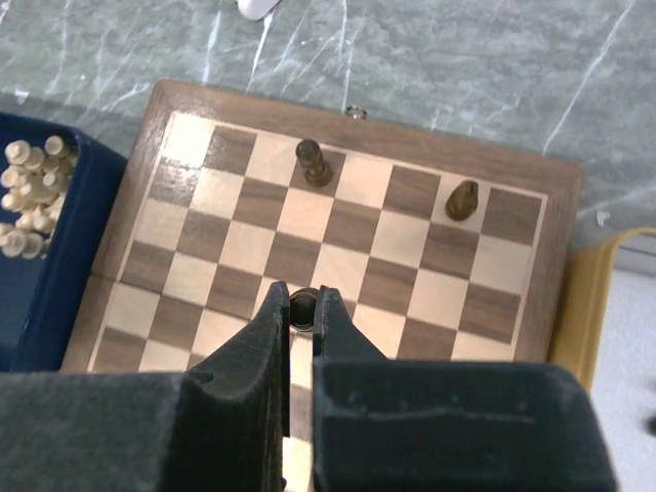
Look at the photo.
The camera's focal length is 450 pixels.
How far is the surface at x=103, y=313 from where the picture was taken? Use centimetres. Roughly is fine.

around 29 centimetres

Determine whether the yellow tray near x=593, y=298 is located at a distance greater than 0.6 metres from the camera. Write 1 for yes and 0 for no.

0

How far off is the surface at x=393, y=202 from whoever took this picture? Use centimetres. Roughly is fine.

around 28 centimetres

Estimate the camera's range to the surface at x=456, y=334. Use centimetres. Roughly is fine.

around 26 centimetres

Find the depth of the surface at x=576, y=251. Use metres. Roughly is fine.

around 0.28 metres

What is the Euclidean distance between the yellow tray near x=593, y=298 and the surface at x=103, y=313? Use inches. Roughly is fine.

around 12 inches

